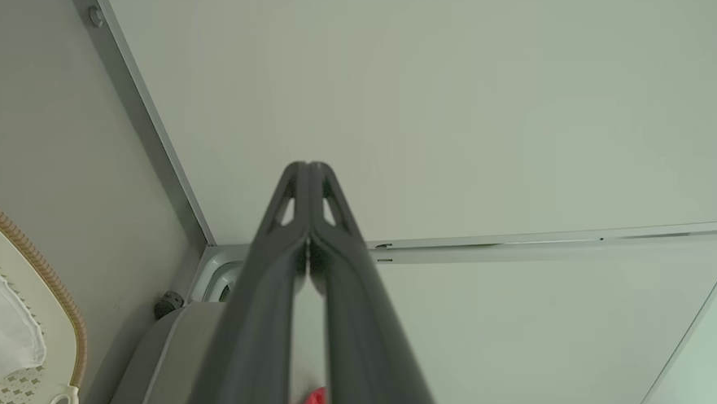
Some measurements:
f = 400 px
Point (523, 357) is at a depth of 1.206 m.
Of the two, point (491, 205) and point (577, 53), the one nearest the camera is point (577, 53).
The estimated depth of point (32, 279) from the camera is 0.379 m.
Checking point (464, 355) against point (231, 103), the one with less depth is point (231, 103).
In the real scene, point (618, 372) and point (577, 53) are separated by 0.996 m, point to point.
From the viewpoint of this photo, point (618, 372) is 1.240 m away.
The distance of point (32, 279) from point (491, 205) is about 0.772 m.
